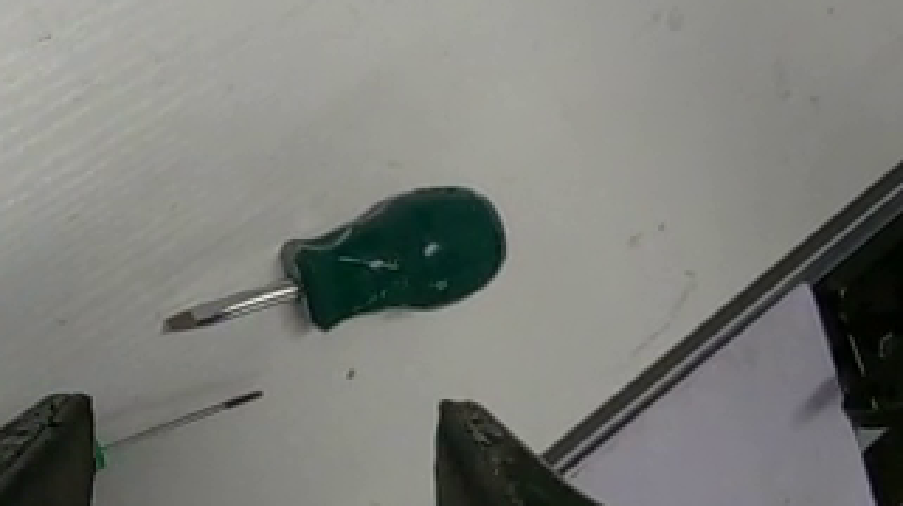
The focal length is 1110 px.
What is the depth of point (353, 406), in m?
0.34
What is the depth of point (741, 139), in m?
0.38
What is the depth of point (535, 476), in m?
0.11
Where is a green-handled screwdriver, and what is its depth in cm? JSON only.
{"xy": [423, 248], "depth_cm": 30.7}
